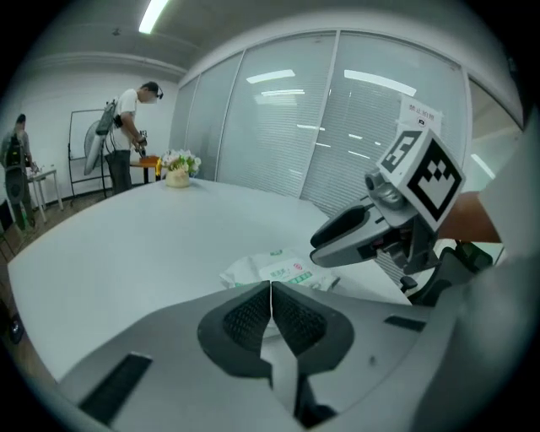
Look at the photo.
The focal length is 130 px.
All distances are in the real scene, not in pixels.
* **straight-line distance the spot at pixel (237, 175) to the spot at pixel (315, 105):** 1.004m
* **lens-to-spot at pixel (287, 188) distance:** 1.059m
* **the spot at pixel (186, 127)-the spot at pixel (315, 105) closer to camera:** the spot at pixel (315, 105)
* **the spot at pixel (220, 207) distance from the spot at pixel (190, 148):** 2.159m
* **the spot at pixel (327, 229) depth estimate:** 0.175m
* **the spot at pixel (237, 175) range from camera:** 1.352m
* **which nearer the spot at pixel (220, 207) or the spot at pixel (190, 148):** the spot at pixel (220, 207)
